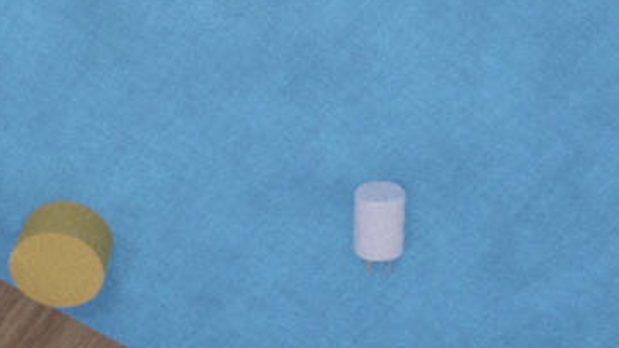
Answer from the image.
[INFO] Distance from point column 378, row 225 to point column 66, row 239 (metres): 0.19
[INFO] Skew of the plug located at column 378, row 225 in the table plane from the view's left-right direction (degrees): 89
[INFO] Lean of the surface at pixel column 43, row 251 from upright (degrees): 90
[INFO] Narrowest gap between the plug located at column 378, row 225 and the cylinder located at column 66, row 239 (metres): 0.16
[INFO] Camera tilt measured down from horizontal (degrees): 59
